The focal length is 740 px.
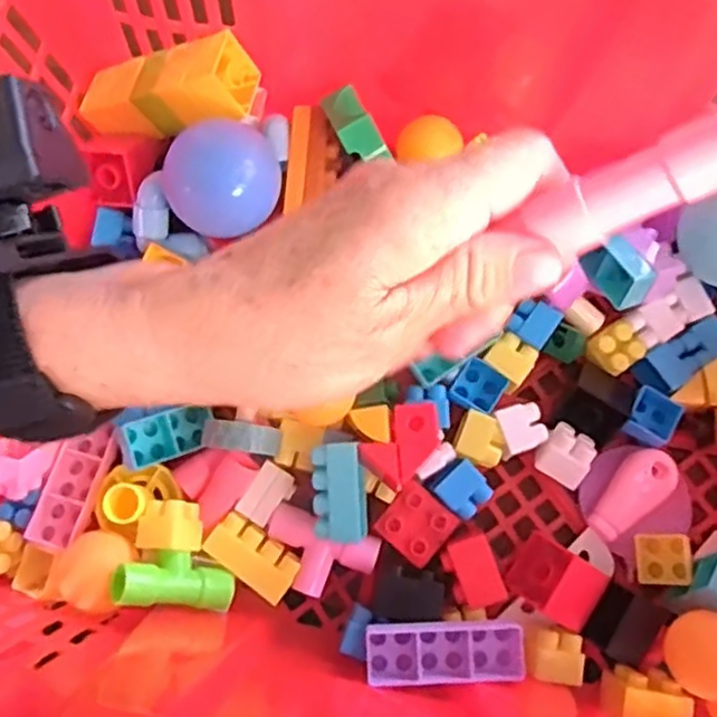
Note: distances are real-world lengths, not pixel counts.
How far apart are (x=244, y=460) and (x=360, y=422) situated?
0.208 ft

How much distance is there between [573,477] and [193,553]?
0.194 meters

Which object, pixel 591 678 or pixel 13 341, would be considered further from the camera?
pixel 591 678

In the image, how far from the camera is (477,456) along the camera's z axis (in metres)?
0.378

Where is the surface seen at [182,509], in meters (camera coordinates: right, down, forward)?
(-0.086, 0.073, 0.362)

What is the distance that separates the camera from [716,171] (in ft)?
0.618

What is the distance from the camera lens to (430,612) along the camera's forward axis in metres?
0.361

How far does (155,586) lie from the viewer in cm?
34.1

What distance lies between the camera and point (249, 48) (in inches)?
15.08

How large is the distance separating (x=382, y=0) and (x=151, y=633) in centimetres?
31.0

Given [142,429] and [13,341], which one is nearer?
[13,341]

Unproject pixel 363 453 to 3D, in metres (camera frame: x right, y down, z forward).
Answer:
(0.002, 0.046, 0.360)

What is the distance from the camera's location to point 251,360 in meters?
0.193

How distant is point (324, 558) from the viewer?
379mm

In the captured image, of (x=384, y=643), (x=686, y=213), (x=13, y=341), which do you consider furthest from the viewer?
(x=686, y=213)

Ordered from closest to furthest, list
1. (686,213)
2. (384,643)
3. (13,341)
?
(13,341) → (384,643) → (686,213)

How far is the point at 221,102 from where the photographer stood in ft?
1.226

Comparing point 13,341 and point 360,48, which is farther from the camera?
point 360,48

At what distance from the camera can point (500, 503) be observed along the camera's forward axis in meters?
0.397

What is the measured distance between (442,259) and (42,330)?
0.351 feet

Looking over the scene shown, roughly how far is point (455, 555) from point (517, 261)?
20.1 centimetres

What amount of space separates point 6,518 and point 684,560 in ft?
1.116

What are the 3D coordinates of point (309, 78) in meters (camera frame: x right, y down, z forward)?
(-0.027, -0.152, 0.400)
